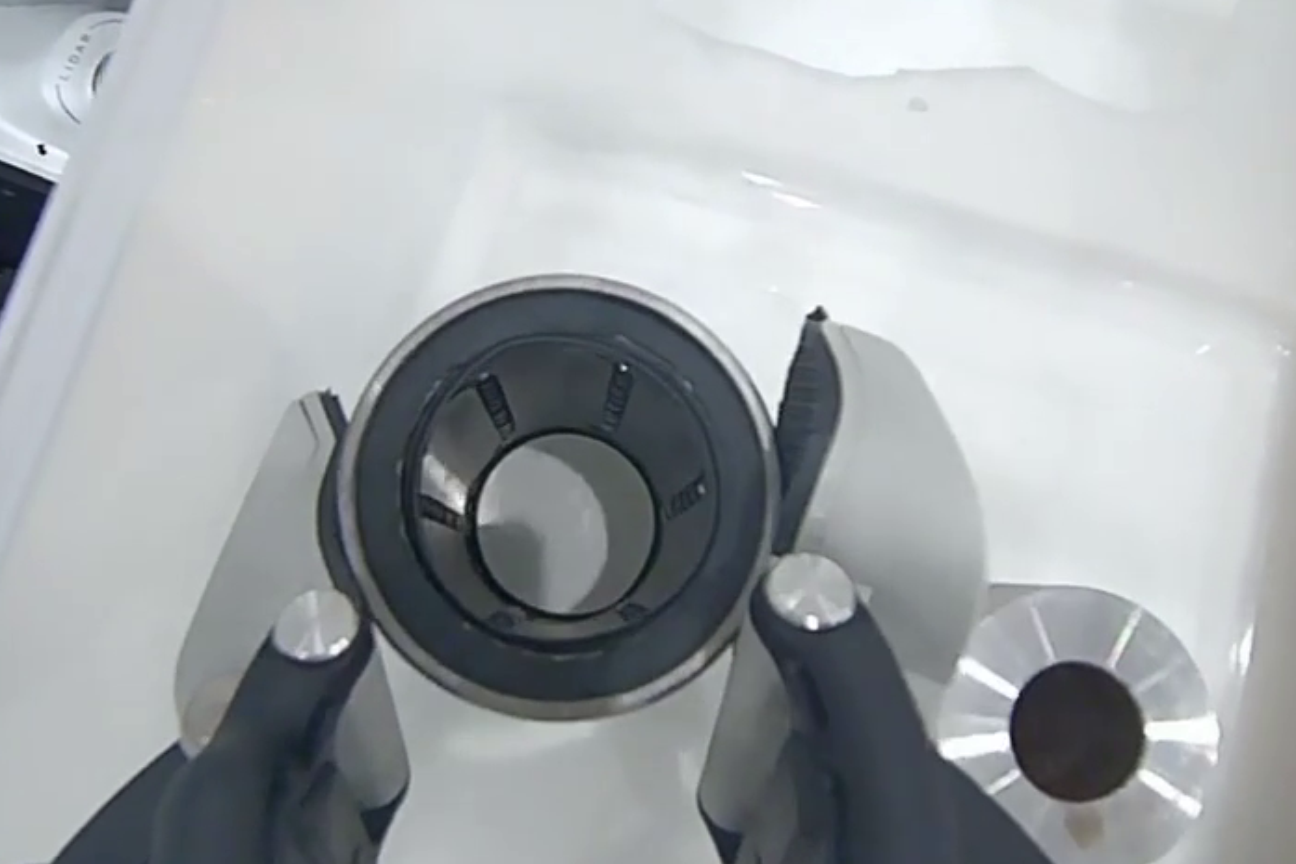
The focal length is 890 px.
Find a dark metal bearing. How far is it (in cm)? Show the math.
Pixel: (586, 376)
Edge pixels: (475, 701), (633, 290)
Size in the image = √((633 - 475)² + (701 - 290)²) = 440 px
Actual size ≈ 5.2 cm
Distance from the camera = focal length × actual size / size in the image = 890 × 5.2 / 440 = 10.5 cm
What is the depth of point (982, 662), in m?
0.11
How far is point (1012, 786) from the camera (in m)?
0.11
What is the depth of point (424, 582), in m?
0.10
